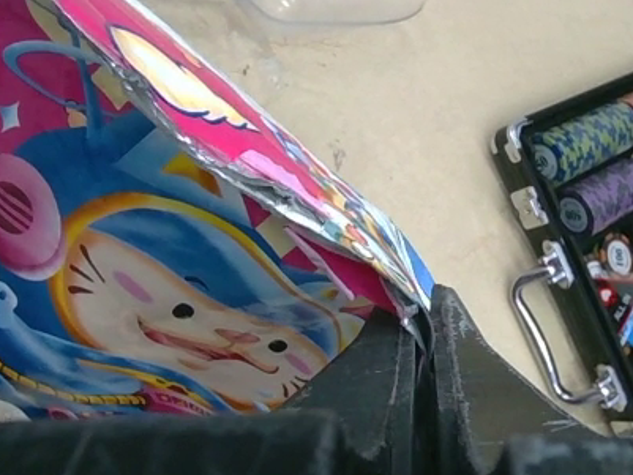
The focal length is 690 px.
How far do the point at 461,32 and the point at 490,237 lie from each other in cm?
15.6

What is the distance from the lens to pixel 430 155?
471mm

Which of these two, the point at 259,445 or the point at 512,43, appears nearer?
the point at 259,445

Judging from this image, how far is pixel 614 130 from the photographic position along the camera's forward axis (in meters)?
0.477

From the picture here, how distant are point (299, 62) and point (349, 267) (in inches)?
13.55

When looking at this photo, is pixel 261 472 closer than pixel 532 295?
Yes

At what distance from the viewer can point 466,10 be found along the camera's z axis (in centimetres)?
50.3

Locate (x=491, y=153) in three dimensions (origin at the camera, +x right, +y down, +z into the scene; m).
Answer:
(0.129, -0.061, 0.489)

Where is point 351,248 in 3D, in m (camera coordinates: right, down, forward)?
(0.006, 0.002, 0.117)

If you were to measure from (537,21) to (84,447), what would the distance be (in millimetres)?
555

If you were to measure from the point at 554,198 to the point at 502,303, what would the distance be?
0.083m

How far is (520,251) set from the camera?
1.587 ft

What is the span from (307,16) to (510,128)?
154 millimetres

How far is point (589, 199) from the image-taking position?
0.458 m

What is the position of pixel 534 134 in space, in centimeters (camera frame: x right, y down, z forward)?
(15.4, -7.3, 46.6)

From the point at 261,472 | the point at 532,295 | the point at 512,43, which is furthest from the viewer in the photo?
the point at 512,43

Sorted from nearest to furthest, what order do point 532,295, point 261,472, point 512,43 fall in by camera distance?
point 261,472
point 532,295
point 512,43

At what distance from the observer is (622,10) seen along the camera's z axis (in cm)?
56.3

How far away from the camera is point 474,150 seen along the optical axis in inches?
19.08

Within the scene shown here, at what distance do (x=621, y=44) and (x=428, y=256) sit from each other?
27.8 cm

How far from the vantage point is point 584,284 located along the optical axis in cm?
45.2

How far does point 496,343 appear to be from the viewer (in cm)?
46.6
